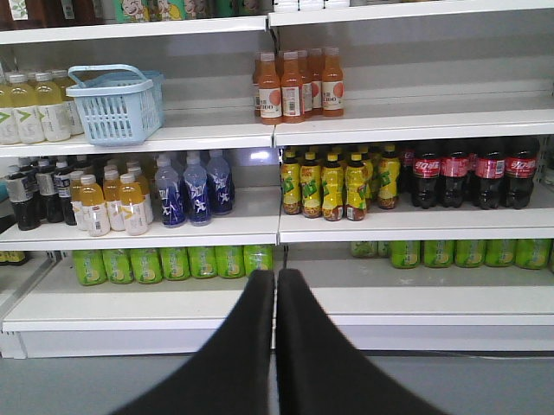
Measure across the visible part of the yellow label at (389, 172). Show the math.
Actual size ≈ 11.2 cm
Edge pixels: (389, 158), (389, 198)
Size in the image = 198 - 158 = 40 px
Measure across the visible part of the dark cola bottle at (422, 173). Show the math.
Actual size ≈ 6.7 cm
Edge pixels: (413, 173), (439, 175)
Size in the image = sqrt((439 - 413)^2 + (175 - 173)^2) = 26 px
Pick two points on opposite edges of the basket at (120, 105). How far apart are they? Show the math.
Actual size ≈ 24.7 cm
Edge pixels: (77, 105), (162, 105)
Size in the image = 162 - 77 = 85 px
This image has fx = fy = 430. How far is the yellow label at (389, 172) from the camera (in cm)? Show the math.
Distance = focal length * actual size / size in the image = 430 * 11.2 / 40 = 120.4 cm
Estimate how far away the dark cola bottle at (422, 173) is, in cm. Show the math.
Distance = focal length * actual size / size in the image = 430 * 6.7 / 26 = 110.8 cm
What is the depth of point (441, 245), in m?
1.301
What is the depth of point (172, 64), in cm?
145.0
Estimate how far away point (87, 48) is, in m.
1.449
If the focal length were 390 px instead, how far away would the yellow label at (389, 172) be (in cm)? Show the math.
Distance = focal length * actual size / size in the image = 390 * 11.2 / 40 = 109.2 cm
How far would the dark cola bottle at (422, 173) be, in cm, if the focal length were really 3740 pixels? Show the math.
Distance = focal length * actual size / size in the image = 3740 * 6.7 / 26 = 963.8 cm
